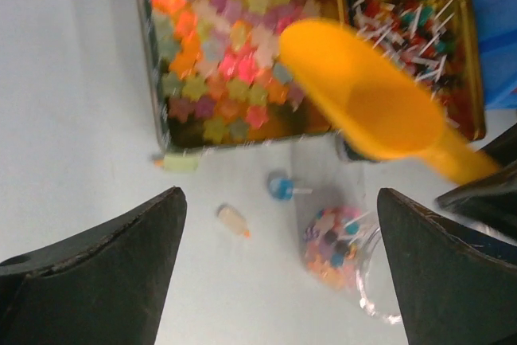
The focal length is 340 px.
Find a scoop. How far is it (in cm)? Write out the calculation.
Pixel: (368, 97)
Opposite edges: (285, 29), (465, 183)
Span in pixels = √((465 − 285)² + (183 − 29)²) = 237 px
Physical span ≈ 15.4 cm
Depth = focal length × physical span ÷ span in pixels = 340 × 15.4 ÷ 237 = 22.1 cm
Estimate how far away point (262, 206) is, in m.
0.323
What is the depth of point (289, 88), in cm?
32.5
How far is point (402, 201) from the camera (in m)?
0.119
